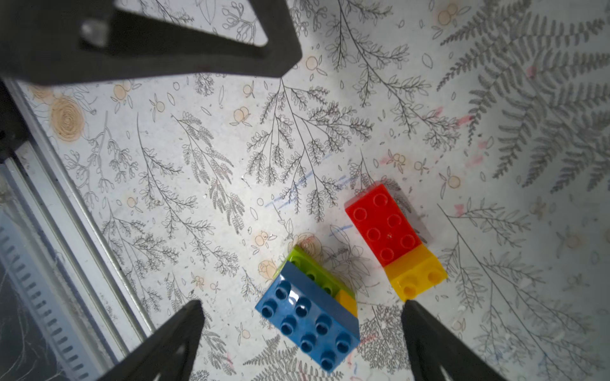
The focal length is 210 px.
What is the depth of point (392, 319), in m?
0.177
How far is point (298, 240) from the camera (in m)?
0.182
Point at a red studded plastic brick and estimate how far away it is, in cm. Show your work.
Position in the image: (380, 221)
Opposite edges: (362, 194), (402, 255)
Apparent size = sqrt((402 - 362)**2 + (255 - 194)**2) = 73 px
Actual size ~ 4.9 cm
Distance = focal length * actual size / apparent size = 210 * 4.9 / 73 = 14.1 cm
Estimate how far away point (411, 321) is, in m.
0.087
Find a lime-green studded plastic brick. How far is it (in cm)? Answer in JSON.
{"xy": [318, 274], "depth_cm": 17.2}
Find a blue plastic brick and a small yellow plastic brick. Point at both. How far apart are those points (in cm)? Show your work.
Blue plastic brick: at (295, 304), depth ~ 13.5 cm
Small yellow plastic brick: at (416, 271), depth ~ 13.2 cm
Offset across the image ~ 7.7 cm
Depth offset = 13.5 - 13.2 = 0.3 cm
Straight-line distance = sqrt(offset across the image**2 + depth offset**2) = sqrt(7.7**2 + 0.3**2) = 7.7 cm
